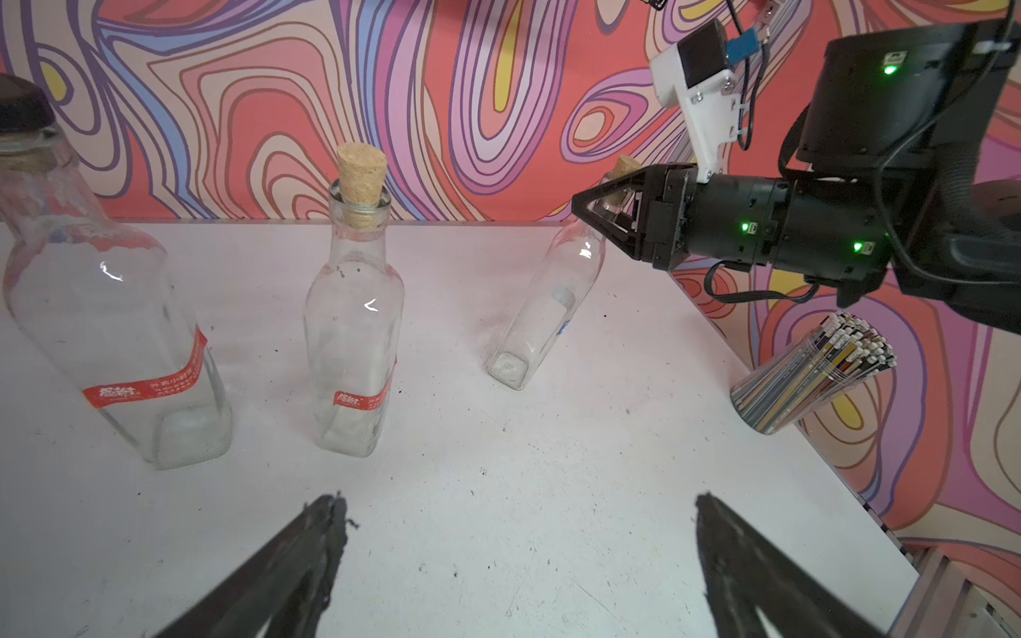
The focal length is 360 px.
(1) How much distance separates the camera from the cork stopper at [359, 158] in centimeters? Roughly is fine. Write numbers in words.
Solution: Seventeen centimetres
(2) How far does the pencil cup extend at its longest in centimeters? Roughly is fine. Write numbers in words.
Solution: Fifteen centimetres
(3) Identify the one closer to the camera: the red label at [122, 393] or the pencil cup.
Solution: The red label
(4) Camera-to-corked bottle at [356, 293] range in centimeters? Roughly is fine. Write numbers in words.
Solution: Twenty-one centimetres
